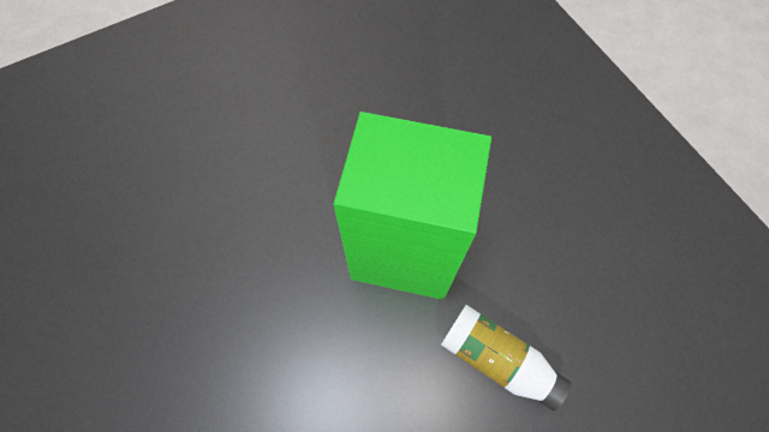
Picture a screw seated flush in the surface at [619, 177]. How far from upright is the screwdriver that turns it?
0 degrees
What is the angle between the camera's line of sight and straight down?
23 degrees
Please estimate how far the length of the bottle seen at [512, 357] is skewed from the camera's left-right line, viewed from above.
34 degrees
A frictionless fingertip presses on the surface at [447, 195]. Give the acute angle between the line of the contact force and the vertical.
0 degrees
